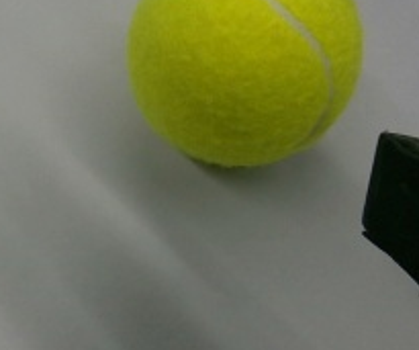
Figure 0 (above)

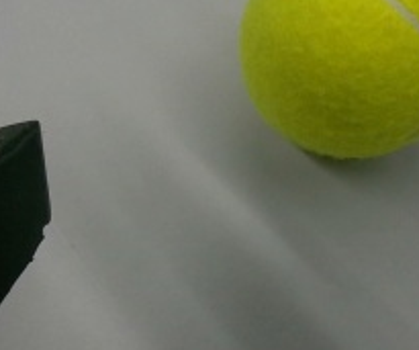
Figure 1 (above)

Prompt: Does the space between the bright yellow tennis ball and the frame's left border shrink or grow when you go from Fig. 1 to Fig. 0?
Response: Shrink

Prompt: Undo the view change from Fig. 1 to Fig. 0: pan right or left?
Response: Left

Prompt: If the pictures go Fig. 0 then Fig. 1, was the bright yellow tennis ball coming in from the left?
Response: Yes

